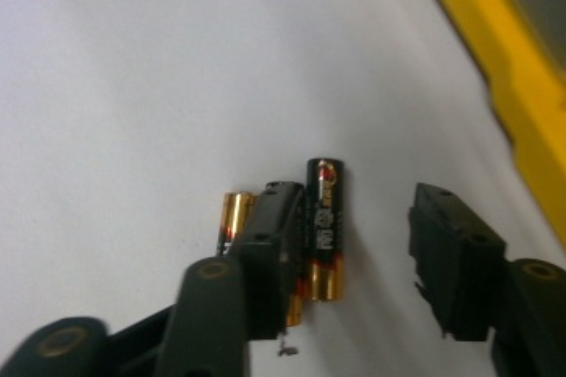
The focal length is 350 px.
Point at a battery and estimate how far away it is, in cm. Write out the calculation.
Position in the image: (324, 169)
Opposite edges: (325, 159), (325, 300)
Span in the image = 300 − 159 = 141 px
Real span ≈ 4.7 cm
Distance = focal length × real span / span in the image = 350 × 4.7 / 141 = 11.7 cm
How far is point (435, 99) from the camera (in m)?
0.144
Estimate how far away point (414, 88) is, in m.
0.145
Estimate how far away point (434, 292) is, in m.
0.088
